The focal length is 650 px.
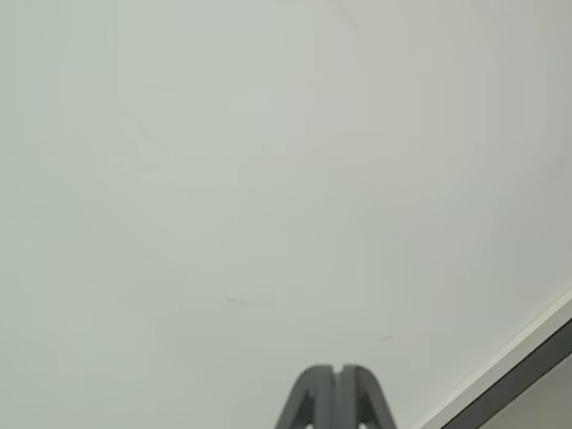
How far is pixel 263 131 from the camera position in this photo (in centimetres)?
69.6

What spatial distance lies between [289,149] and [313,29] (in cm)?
11.7

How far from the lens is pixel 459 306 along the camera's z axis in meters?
0.765

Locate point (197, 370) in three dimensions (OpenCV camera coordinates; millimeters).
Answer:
(-114, 196, 816)

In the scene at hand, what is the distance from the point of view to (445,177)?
705 mm

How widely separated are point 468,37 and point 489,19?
25 millimetres

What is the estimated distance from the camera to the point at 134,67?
0.680 m

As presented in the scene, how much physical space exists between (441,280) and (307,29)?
1.012ft

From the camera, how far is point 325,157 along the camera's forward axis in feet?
2.309

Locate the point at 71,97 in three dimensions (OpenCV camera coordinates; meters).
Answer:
(-0.209, -0.111, 0.692)

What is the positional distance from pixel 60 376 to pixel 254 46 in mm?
473

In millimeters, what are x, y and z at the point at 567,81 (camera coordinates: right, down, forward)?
(279, -132, 661)

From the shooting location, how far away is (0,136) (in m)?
0.712

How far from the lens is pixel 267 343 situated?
795 mm

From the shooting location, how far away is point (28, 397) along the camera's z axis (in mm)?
843

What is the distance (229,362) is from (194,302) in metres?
0.093

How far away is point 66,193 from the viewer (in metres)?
0.733

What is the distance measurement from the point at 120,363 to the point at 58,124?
0.295 m
